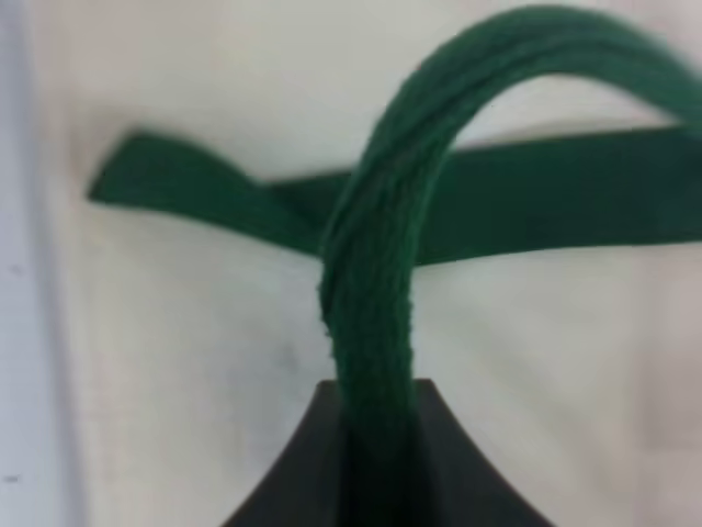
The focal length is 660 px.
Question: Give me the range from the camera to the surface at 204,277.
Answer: 24.9 centimetres

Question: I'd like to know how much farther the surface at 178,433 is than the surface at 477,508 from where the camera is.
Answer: 17.9 centimetres

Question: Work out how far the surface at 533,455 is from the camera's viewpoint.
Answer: 27.4 centimetres

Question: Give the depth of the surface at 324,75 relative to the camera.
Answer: 23.7 centimetres

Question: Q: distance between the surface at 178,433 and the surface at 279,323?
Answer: 5.9 centimetres

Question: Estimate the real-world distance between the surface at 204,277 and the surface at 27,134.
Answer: 7.8 centimetres

